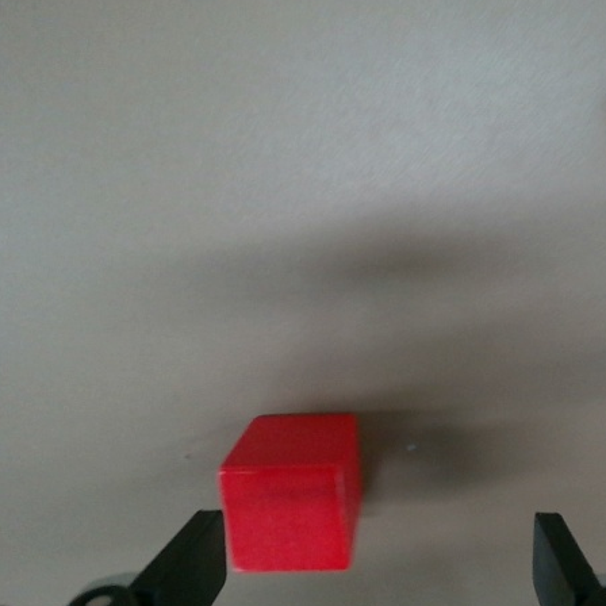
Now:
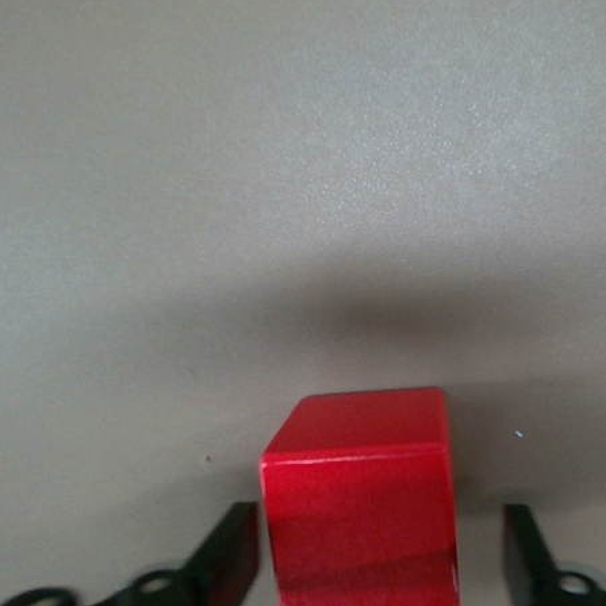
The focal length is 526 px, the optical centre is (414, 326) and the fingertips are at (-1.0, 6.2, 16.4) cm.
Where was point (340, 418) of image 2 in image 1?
[279, 437]
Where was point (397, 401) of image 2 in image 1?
[320, 425]
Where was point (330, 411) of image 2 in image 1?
[273, 431]
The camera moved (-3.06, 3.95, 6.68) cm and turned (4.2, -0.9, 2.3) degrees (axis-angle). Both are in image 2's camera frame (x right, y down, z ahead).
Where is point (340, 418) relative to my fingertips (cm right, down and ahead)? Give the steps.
Same point in image 1: (279, 437)
Lens distortion: small
Without the rotation = (279, 437) rotated by (-4.2, 0.9, -2.3) degrees = (291, 483)
Parallax in y = 483 - 418 = 65 px
Pixels from centre = 483 - 326 = 157 px
Depth = (focal length · move down - pixels from centre · move ahead) / parallax = (526 · 3.95 - 157 · 6.68) / 65 = (2077.7 - 1048.76) / 65 = 1028.94 / 65 = 15.8 cm
Right of the camera = (x - centre x) · depth / focal length = (340 - 414) · 15.8 / 526 = -2.2 cm
Down from the camera = (y - centre y) · depth / focal length = (418 - 326) · 15.8 / 526 = 2.8 cm
Offset = (right, down, depth) - fingertips = (-2.2, 2.8, 15.8) - (-1.0, 6.2, 16.4) = (-1.2, -3.4, -0.6) cm
Between the fingers? no
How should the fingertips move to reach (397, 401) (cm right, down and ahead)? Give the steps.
Same point in image 1: (320, 425)
Lens distortion: small
Without the rotation = (320, 425) rotated by (-4.2, 0.9, -2.3) degrees = (332, 469)
Parallax in y = 469 - 401 = 68 px
Pixels from centre = 469 - 326 = 143 px
Depth = (focal length · move down - pixels from centre · move ahead) / parallax = (526 · 3.95 - 143 · 6.68) / 68 = (2077.7 - 955.24) / 68 = 1122.46 / 68 = 16.5 cm
Right of the camera = (x - centre x) · depth / focal length = (397 - 414) · 16.5 / 526 = -0.5 cm
Down from the camera = (y - centre y) · depth / focal length = (401 - 326) · 16.5 / 526 = 2.4 cm
Offset = (right, down, depth) - fingertips = (-0.5, 2.4, 16.5) - (-1.0, 6.2, 16.4) = (0.5, -3.8, 0.1) cm
Between the fingers? no
